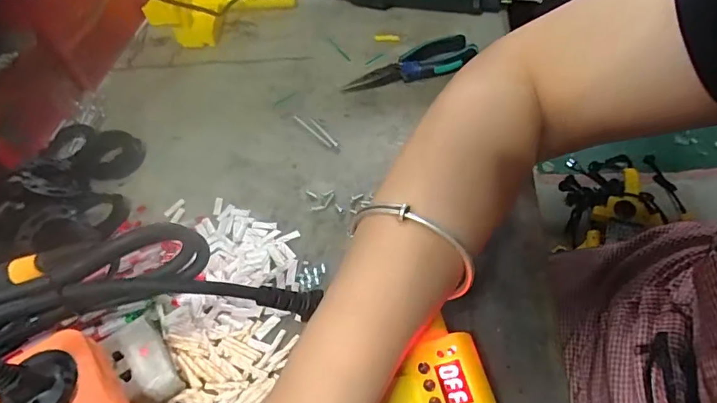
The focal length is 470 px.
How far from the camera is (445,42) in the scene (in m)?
0.551

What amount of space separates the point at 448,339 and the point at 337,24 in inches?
18.57

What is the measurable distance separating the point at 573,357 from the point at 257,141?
394 mm

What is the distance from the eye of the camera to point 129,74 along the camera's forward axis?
0.588 m

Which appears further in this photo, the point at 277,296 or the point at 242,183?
the point at 242,183

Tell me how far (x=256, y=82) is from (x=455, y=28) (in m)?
0.266

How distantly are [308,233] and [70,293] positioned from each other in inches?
8.47

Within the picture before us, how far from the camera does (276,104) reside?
53.5 cm

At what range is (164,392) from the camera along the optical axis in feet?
1.051

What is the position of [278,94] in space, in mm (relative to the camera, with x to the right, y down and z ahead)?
(-91, -122, 545)

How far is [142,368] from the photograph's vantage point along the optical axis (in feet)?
1.054

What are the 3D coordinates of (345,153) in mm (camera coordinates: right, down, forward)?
(-13, -47, 467)

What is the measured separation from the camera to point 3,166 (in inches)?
19.42

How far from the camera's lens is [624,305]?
1.414 ft

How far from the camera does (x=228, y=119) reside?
526 mm

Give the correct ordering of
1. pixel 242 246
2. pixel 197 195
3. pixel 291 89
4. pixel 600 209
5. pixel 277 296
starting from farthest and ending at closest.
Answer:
pixel 600 209, pixel 291 89, pixel 197 195, pixel 242 246, pixel 277 296

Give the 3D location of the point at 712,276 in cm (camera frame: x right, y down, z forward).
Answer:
(19.8, 4.2, 25.8)

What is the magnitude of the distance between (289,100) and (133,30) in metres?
0.282

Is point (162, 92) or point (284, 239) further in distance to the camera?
point (162, 92)

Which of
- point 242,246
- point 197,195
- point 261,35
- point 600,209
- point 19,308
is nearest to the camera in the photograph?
point 19,308

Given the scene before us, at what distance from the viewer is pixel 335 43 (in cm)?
59.6

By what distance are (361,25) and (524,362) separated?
1.515 feet

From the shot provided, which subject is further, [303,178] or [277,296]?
[303,178]
